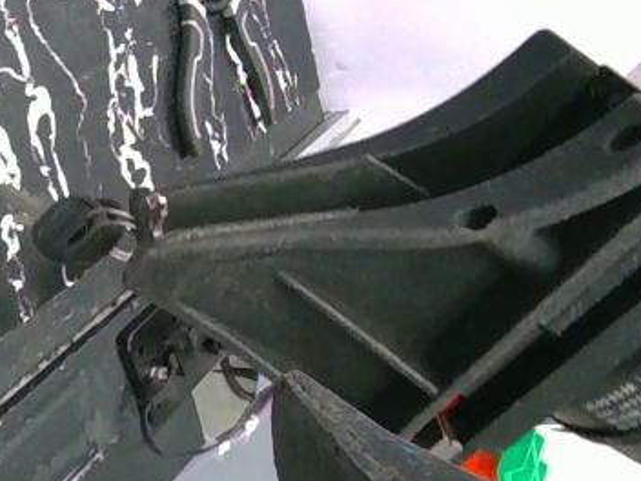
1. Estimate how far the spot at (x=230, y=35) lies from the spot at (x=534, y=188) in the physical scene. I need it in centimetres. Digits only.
43.3
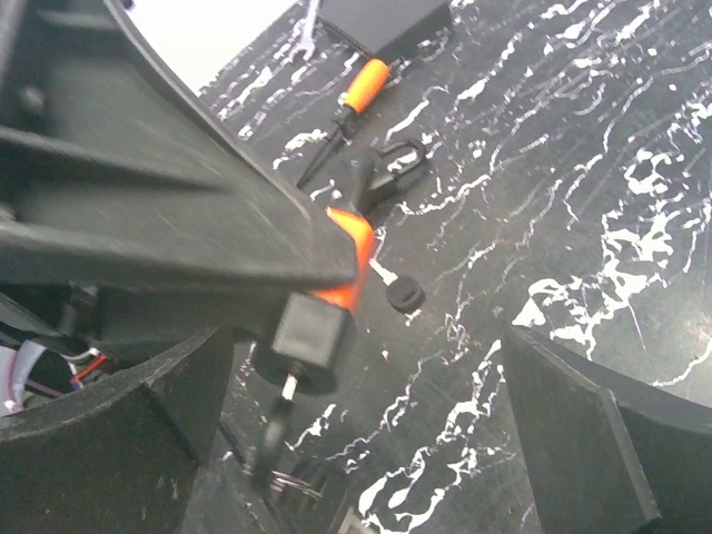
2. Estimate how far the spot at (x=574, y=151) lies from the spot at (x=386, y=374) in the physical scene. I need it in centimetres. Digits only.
23.3
